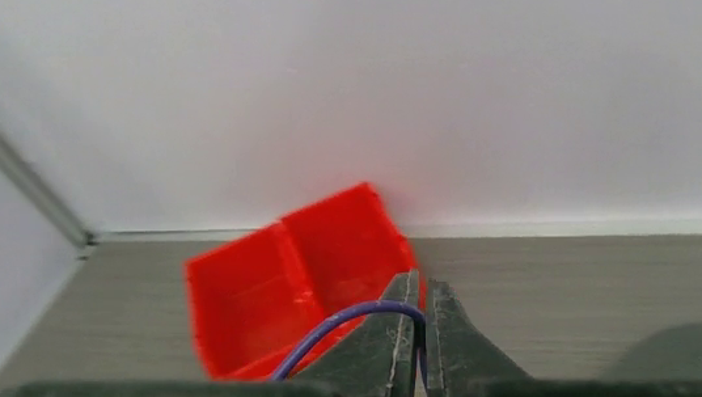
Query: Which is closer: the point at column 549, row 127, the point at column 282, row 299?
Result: The point at column 549, row 127, it seems.
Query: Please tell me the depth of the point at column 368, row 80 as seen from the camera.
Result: Roughly 0.620 meters.
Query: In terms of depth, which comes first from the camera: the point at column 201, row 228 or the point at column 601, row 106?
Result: The point at column 601, row 106, by the look of it.
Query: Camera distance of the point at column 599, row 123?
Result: The point at column 599, row 123 sits about 0.566 meters away.
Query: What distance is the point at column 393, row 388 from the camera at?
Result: Roughly 0.080 meters.
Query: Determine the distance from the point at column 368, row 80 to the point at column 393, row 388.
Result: Close to 0.562 meters.
